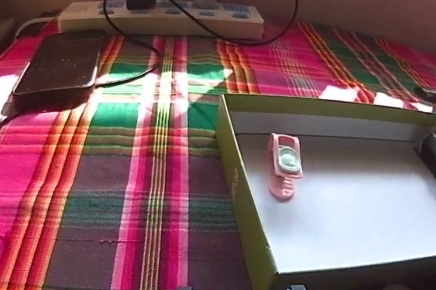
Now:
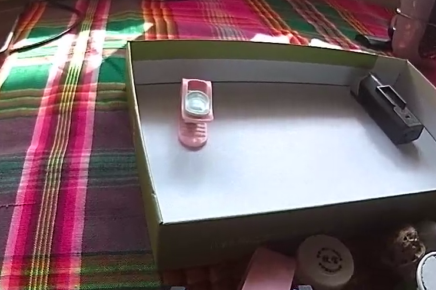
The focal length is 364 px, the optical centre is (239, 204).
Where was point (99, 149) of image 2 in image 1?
[196, 195]
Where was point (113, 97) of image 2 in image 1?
[205, 144]
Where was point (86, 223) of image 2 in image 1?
[189, 264]
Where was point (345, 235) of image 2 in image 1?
[416, 285]
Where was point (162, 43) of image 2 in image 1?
[248, 94]
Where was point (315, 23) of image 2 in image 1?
[378, 75]
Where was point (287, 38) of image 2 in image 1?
[355, 91]
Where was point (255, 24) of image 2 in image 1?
[324, 75]
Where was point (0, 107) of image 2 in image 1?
[92, 142]
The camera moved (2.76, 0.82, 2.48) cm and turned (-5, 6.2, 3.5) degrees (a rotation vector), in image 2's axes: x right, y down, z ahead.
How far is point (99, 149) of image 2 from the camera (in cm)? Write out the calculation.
Same point in image 1: (196, 195)
Lens distortion: too large to triangulate
Depth by eye ≈ 19.2 cm
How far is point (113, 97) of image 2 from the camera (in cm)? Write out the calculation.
Same point in image 1: (205, 144)
Lens distortion: too large to triangulate
Depth by eye ≈ 22.1 cm
